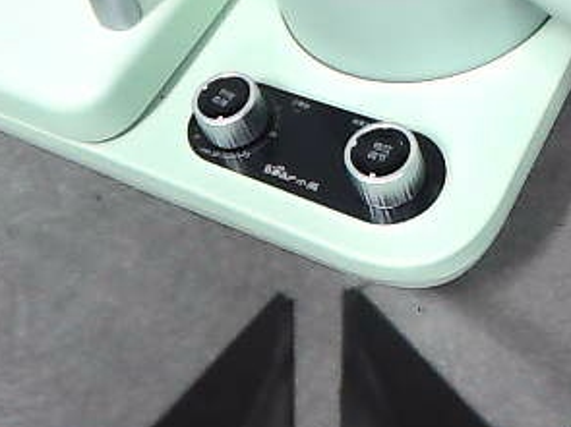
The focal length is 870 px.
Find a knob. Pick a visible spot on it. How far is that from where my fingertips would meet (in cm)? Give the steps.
Where the fingertips would meet: pixel (320, 322), depth ≈ 12.3 cm
Knob: pixel (382, 153), depth ≈ 37.7 cm
Forward = object depth - fingertip depth = 37.7 - 12.3 = 25.4 cm
Right of the fingertips ≈ 2.9 cm
Down from the fingertips ≈ -1.2 cm
Distance = sqrt(forward^2 + right^2 + down^2) = sqrt(25.4^2 + 2.9^2 + (-1.2)^2) = 25.6 cm
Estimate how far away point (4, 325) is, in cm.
45.9
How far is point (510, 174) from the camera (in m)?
0.38
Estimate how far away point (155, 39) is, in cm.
44.1
